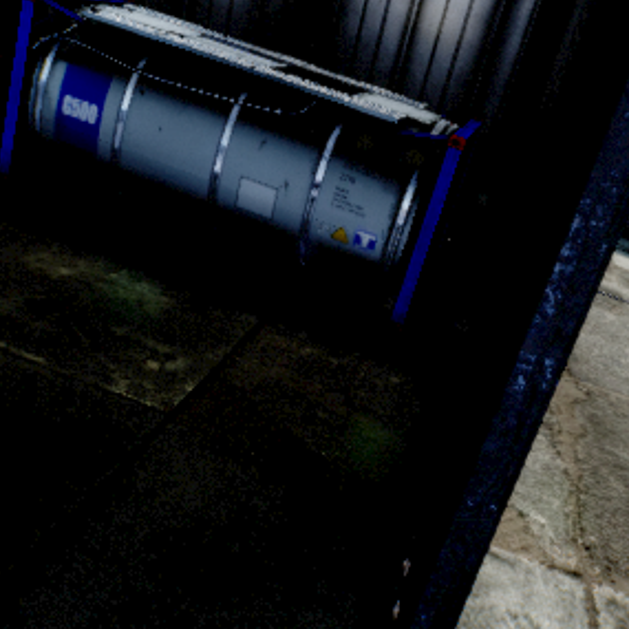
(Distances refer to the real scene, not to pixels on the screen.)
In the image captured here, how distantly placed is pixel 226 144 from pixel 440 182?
10.6ft

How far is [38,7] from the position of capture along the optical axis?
10654 millimetres

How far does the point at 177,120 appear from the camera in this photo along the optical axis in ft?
34.5

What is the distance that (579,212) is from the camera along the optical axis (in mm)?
2847

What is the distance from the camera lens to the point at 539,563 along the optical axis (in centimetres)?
689

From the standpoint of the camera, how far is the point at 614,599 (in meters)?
6.71

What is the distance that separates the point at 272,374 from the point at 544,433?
3531 millimetres

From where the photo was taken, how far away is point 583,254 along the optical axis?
9.53ft

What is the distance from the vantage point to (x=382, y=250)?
1022cm

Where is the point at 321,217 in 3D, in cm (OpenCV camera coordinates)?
(14, -147, 1031)

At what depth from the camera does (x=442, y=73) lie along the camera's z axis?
12318 millimetres

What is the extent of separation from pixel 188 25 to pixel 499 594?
10.5 m

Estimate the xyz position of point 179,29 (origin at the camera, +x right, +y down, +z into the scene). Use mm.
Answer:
(-2188, -4760, 11530)

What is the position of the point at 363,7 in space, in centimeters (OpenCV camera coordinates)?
(89, -559, 1215)

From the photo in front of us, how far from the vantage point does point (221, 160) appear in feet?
34.4
